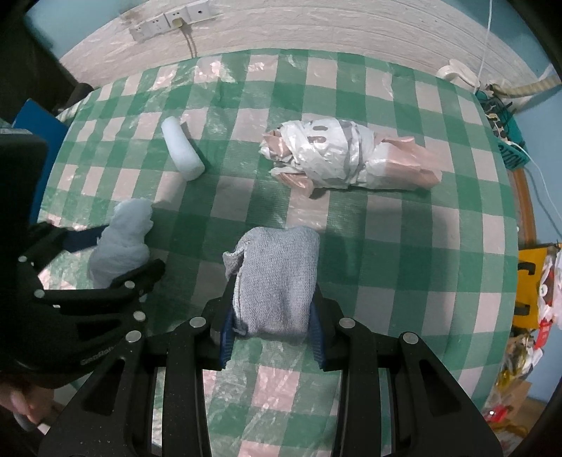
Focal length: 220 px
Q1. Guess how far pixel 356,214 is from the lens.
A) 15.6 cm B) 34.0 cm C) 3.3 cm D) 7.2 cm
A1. A) 15.6 cm

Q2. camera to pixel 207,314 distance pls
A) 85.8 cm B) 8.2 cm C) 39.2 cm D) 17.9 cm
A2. B) 8.2 cm

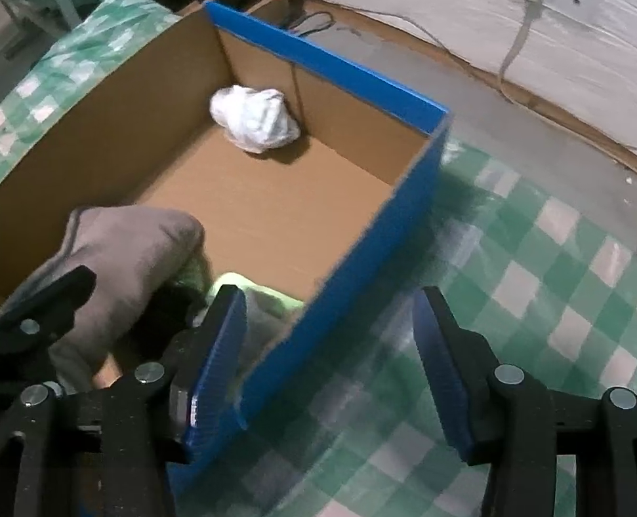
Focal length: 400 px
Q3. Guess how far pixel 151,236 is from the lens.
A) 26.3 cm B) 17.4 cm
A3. A) 26.3 cm

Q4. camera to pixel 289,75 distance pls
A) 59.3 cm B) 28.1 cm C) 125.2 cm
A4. B) 28.1 cm

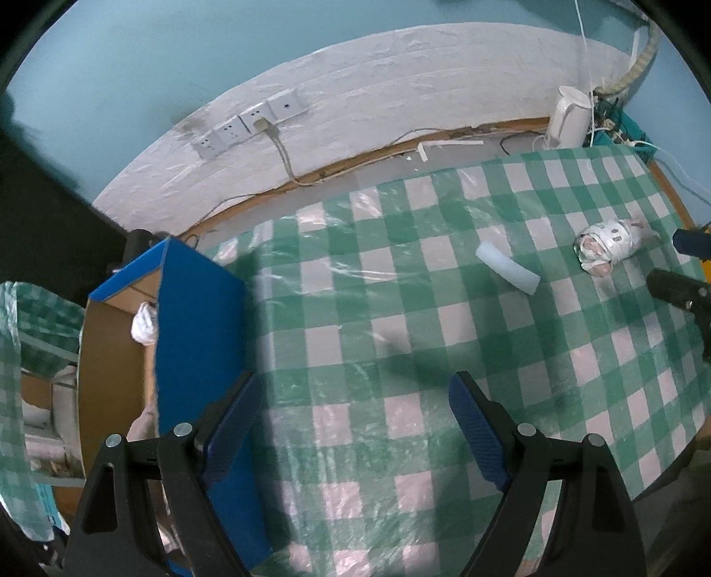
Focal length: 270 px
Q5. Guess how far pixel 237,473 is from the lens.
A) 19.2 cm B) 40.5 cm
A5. A) 19.2 cm

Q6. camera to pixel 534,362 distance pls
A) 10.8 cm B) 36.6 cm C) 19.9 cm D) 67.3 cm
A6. C) 19.9 cm

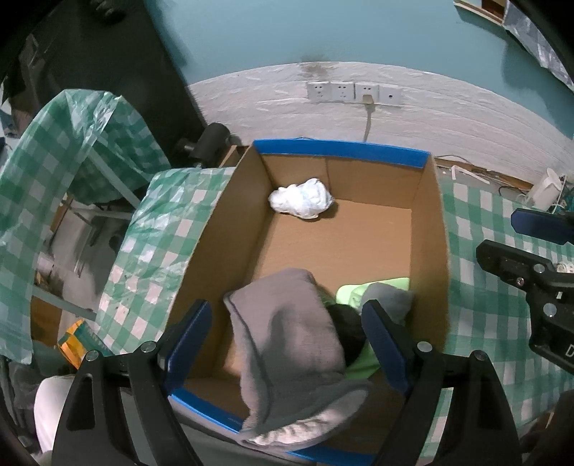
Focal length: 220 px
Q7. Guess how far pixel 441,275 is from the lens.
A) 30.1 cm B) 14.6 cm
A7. B) 14.6 cm

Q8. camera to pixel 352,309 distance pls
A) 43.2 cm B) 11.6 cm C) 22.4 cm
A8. C) 22.4 cm

